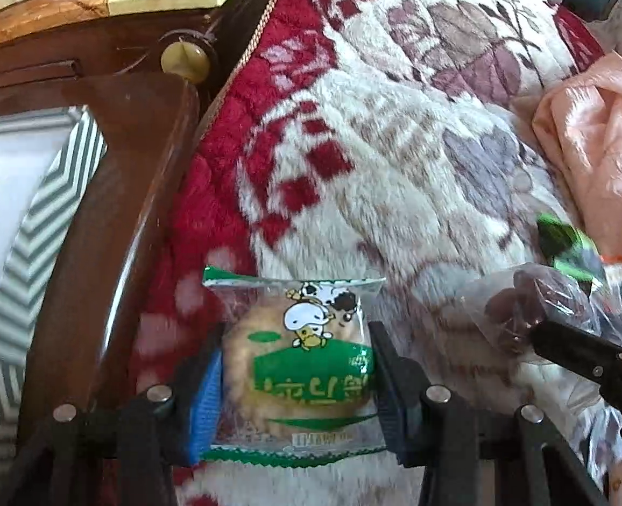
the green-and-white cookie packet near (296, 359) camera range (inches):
3.6
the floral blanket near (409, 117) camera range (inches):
9.3
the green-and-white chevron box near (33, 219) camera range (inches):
4.5
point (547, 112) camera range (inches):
11.0
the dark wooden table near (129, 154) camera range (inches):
7.1
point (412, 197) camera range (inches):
7.8
